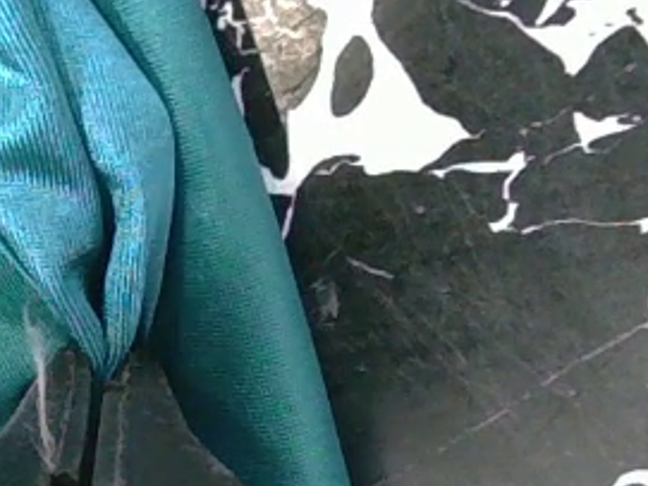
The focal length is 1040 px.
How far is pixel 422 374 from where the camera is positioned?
142mm

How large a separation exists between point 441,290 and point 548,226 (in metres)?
0.016

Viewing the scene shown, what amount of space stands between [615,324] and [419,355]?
0.025 m

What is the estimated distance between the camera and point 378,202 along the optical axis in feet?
0.441

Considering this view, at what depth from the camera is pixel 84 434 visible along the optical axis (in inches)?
4.17

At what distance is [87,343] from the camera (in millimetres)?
126

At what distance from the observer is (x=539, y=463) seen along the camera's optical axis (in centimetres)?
14.4

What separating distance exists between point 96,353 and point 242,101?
37 mm

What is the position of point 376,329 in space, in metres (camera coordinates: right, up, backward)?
(0.006, -0.012, -0.141)

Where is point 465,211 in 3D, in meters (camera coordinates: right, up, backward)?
(0.017, 0.004, -0.133)

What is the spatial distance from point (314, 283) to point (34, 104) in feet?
0.149

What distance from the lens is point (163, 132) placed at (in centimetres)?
12.5

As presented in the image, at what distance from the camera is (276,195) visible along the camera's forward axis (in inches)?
5.38

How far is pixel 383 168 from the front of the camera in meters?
0.133

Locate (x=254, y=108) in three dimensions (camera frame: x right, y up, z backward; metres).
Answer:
(-0.009, 0.017, -0.133)

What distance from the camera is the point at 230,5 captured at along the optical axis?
0.128m
